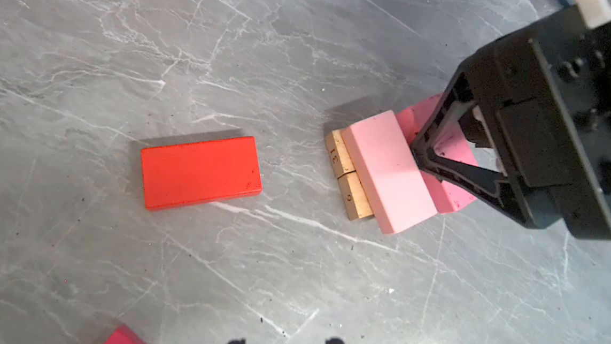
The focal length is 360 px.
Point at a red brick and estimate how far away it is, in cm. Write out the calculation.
Pixel: (201, 170)
Endpoints: (143, 179), (258, 166)
Apparent size = sqrt((258 - 143)^2 + (179 - 166)^2) = 116 px
True size: about 6.0 cm
Depth = focal length * true size / apparent size = 360 * 6.0 / 116 = 18.6 cm
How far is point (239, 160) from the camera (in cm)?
19.6
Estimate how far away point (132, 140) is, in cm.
20.1
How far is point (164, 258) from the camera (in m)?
0.190
